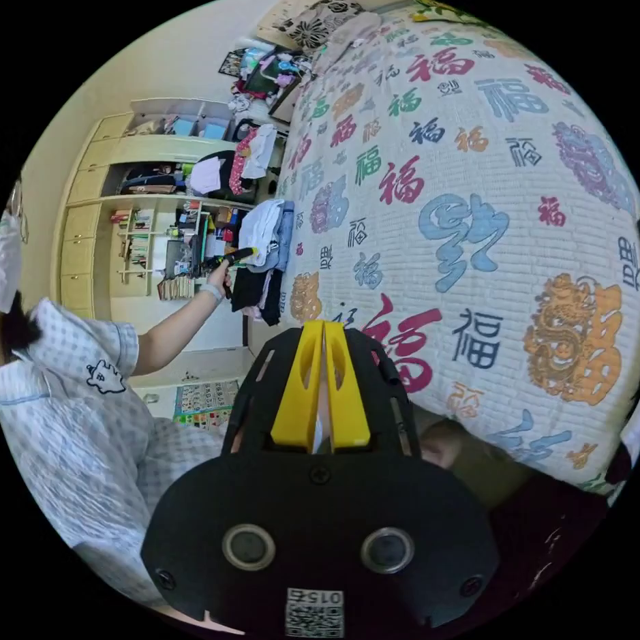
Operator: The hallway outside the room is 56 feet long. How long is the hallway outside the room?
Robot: The hallway is 56 feet long.
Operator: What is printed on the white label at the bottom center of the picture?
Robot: It is a QR code with a short line of text above it.
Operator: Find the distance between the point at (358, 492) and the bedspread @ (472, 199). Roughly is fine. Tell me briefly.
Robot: About 13 in.
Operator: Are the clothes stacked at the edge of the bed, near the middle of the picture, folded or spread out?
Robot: Folded
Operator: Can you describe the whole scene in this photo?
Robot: A fisheye view shows a bedroom with a large bed covered in a white spread printed with colorful Chinese characters. On the left, a person in light checked clothing reaches out an arm, with shelves of books and other belongings behind. A black gripper with yellow jaws is in the foreground.
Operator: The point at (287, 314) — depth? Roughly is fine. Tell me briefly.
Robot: 26 in or so.
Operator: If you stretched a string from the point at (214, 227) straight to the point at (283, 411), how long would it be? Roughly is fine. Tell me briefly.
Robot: Approximately 103 in.
